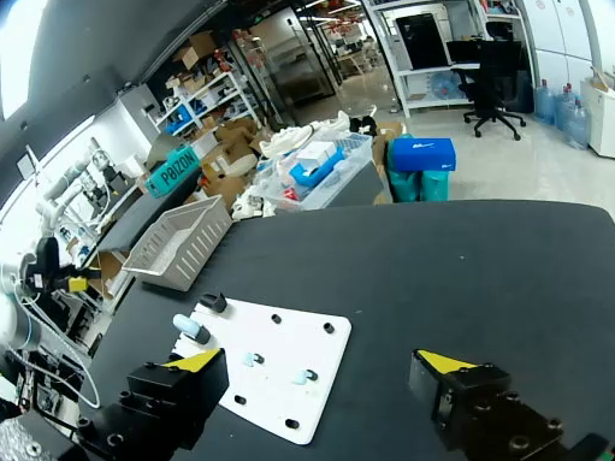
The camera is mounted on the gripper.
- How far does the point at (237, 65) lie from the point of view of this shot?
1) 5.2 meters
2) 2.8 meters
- 2)
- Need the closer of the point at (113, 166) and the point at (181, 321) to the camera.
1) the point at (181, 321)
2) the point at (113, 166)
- 1)
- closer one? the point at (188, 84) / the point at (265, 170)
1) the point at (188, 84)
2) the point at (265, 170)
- 2)
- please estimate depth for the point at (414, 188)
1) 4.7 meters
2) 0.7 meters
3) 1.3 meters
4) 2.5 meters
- 3)
